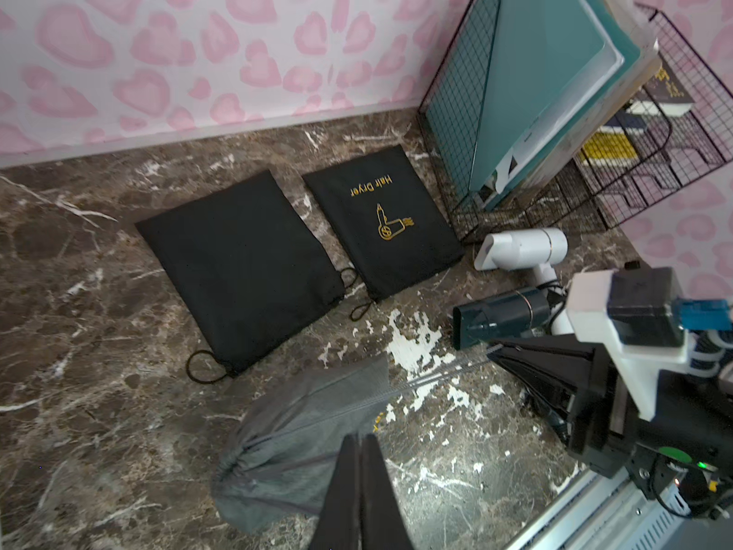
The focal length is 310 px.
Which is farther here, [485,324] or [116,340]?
[485,324]

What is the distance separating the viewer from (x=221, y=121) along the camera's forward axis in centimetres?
54.6

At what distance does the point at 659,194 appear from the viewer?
0.652 metres

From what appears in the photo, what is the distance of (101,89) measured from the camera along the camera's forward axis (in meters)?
0.421

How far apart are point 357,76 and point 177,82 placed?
0.316 metres

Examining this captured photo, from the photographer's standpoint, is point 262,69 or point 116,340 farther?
point 262,69

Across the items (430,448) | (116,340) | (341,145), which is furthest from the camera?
(341,145)

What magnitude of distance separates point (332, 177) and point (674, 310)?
1.561 feet

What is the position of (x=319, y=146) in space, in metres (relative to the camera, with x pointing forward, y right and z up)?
(0.574, -0.089, 0.225)

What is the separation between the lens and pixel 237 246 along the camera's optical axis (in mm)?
446

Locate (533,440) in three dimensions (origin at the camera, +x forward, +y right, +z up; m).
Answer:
(0.484, 0.259, -0.240)

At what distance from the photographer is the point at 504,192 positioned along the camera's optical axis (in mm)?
570

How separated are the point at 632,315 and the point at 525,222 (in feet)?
1.771

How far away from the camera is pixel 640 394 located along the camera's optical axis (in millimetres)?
189

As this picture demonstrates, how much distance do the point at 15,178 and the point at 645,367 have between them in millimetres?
707

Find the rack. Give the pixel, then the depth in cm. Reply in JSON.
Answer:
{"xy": [452, 118], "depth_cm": 57.9}

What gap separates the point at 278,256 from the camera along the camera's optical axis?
0.459 meters

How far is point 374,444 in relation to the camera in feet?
0.290
